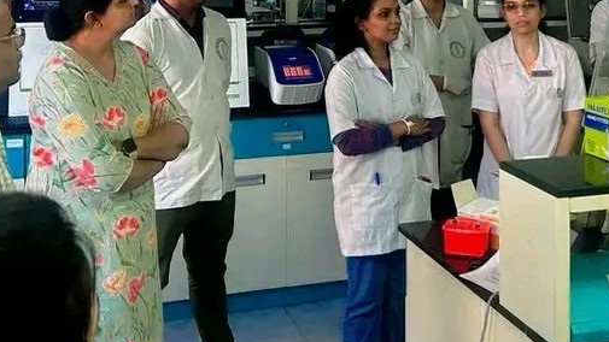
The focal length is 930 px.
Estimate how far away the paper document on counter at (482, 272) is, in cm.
212.5
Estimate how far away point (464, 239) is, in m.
2.303
